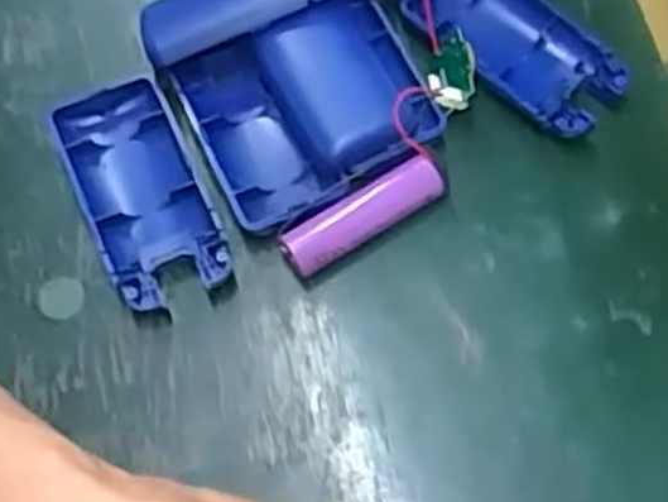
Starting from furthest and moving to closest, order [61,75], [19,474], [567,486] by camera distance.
[61,75] → [567,486] → [19,474]

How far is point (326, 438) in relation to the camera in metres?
0.347

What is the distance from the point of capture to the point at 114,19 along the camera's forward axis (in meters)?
0.418

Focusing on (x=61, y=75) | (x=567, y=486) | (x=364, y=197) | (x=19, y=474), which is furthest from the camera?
(x=61, y=75)

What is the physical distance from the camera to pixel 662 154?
1.248ft

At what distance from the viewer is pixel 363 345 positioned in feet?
1.180

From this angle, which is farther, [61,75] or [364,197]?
[61,75]

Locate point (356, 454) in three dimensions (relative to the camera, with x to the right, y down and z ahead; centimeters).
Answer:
(0.8, 7.4, 34.3)

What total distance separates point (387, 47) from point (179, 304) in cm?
13.3

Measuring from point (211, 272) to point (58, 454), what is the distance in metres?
0.119

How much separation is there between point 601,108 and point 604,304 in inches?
3.33

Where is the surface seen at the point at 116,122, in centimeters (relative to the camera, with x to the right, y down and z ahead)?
(-8.6, -5.1, 39.5)

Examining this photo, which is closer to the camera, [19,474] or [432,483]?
[19,474]

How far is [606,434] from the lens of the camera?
33.7 centimetres

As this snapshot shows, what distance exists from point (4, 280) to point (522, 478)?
211 millimetres

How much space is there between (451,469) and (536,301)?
2.93 inches

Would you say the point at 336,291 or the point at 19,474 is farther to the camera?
the point at 336,291

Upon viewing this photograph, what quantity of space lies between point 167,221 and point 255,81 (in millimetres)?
71

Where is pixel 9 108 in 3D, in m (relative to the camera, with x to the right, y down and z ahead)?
(-0.131, -0.058, 0.406)

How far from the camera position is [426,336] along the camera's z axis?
35.9 centimetres

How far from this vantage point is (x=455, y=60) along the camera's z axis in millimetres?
377

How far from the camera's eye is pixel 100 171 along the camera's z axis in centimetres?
39.2

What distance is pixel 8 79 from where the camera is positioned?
411 mm
